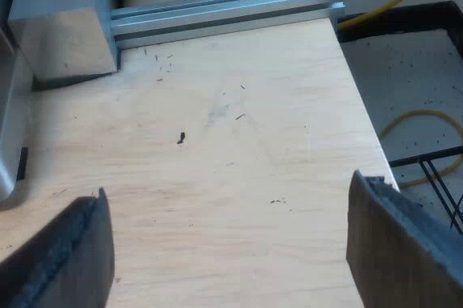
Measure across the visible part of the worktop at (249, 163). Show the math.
True span ≈ 30.5 cm
Edge pixels: (28, 163), (386, 163)
Span in the image = 386 − 28 = 358 px
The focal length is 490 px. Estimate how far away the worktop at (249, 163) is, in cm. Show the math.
Distance = focal length × true span / span in the image = 490 × 30.5 / 358 = 41.7 cm
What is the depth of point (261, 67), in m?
0.48
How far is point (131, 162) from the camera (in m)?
0.43
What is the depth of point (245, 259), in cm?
35.4
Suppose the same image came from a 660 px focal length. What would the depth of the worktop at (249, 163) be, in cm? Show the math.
Distance = focal length × true span / span in the image = 660 × 30.5 / 358 = 56.2 cm
